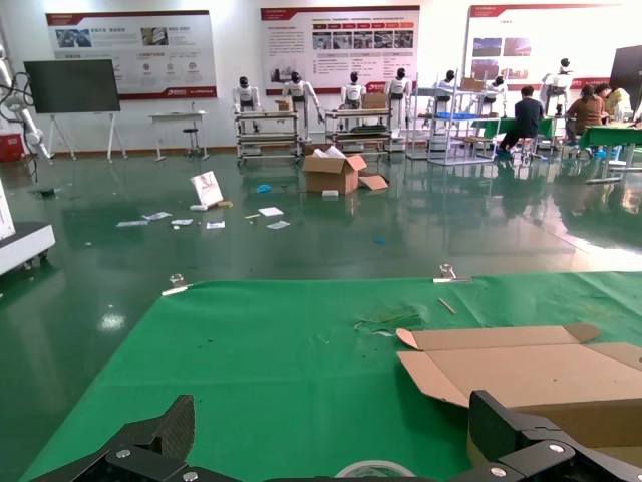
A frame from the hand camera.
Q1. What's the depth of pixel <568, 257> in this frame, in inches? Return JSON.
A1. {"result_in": 107.2}

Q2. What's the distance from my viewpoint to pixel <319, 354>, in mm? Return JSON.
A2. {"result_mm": 591}

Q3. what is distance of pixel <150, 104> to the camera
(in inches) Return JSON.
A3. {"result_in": 229.4}

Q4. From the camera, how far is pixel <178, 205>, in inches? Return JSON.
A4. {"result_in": 155.9}

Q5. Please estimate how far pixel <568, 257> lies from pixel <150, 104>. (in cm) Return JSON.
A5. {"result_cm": 566.7}

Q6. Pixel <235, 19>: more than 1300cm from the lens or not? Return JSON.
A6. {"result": false}

